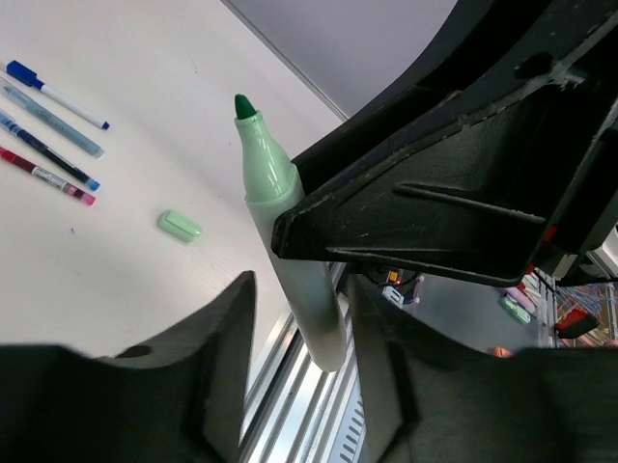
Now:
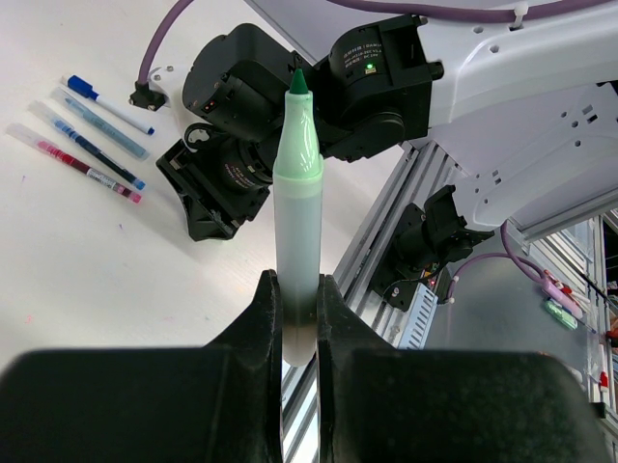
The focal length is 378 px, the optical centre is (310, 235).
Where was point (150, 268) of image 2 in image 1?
[106, 276]
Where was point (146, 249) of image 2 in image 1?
[101, 255]
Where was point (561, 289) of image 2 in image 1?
[516, 286]
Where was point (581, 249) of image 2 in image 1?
hidden
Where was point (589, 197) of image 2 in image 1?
hidden
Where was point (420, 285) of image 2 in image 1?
[386, 288]
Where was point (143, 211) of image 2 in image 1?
[98, 215]
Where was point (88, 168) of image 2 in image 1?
[33, 166]
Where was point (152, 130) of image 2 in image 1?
[106, 125]
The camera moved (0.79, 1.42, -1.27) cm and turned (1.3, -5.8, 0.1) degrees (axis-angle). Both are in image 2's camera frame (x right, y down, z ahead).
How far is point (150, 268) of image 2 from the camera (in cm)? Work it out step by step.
Match in image 1: (106, 276)
Lens distortion: small
Corrected for the turn = (106, 276) rotated by (-1.3, 5.8, -0.1) degrees = (153, 283)
Parallax in y = 283 − 268 = 15 px
Pixels from centre = 283 − 235 = 48 px
Depth = (focal length × move down − pixels from centre × move ahead) / parallax = (378 × 1.42 − 48 × (-1.27)) / 15 = (536.76 − (-60.96)) / 15 = 597.72 / 15 = 39.8 cm
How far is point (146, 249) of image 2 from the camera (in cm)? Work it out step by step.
Match in image 1: (101, 255)
Lens distortion: small
Corrected for the turn = (101, 255) rotated by (-1.3, 5.8, -0.1) degrees = (148, 263)
Parallax in y = 263 − 249 = 14 px
Pixels from centre = 263 − 235 = 28 px
Depth = (focal length × move down − pixels from centre × move ahead) / parallax = (378 × 1.42 − 28 × (-1.27)) / 14 = (536.76 − (-35.56)) / 14 = 572.32 / 14 = 40.9 cm
